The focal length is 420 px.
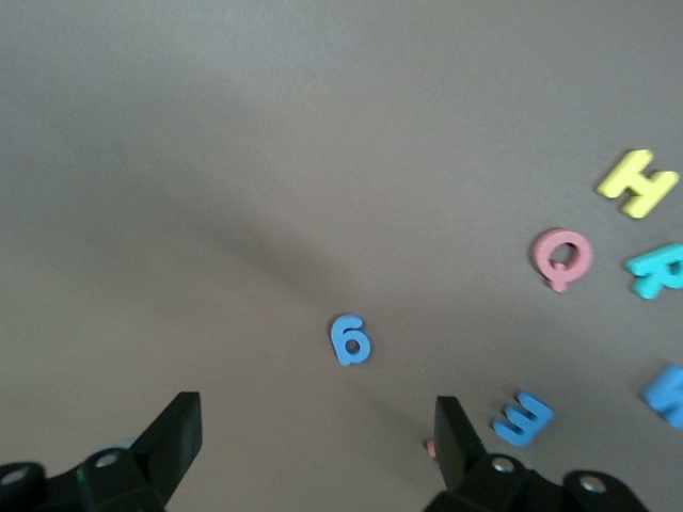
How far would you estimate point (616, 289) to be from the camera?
10.38 inches

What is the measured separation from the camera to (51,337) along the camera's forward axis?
304 mm

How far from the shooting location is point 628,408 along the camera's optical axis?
28.1 cm

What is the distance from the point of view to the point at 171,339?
296mm

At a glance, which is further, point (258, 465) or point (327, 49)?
point (258, 465)

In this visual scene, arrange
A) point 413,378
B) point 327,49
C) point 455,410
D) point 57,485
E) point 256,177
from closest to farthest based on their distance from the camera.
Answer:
point 57,485 < point 455,410 < point 327,49 < point 256,177 < point 413,378

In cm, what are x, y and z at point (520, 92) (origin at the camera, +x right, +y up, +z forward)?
(10.3, 9.9, 24.1)

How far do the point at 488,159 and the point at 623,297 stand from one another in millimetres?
126

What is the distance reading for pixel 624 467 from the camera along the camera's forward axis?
0.292m

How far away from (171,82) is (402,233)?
17.3cm

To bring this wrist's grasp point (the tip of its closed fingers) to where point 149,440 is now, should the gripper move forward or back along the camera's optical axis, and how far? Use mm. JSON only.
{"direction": "back", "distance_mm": 47}

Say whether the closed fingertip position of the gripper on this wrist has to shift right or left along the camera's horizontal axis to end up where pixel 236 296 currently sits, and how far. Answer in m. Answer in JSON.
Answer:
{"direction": "left", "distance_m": 0.064}

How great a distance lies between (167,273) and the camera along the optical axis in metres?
0.284

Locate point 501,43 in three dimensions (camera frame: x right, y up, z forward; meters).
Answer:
(0.090, 0.125, 0.236)

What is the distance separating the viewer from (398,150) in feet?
0.834

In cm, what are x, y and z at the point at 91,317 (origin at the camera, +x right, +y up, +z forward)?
(-18.4, -4.1, 29.7)

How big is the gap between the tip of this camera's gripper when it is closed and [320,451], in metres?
0.165

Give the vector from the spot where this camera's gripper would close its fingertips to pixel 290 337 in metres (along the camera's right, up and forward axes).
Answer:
(-0.027, 0.009, 0.124)

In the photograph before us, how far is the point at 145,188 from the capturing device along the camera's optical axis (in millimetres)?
272

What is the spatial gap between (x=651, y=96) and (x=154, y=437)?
0.298 m

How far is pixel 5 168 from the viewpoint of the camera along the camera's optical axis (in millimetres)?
276

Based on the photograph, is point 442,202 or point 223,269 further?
point 223,269

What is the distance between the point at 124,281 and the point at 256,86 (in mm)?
161

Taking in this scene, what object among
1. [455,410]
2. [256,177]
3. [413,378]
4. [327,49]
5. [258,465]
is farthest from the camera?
[258,465]

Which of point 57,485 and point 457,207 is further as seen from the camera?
point 457,207

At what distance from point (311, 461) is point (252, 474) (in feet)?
0.158

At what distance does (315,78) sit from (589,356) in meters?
0.253
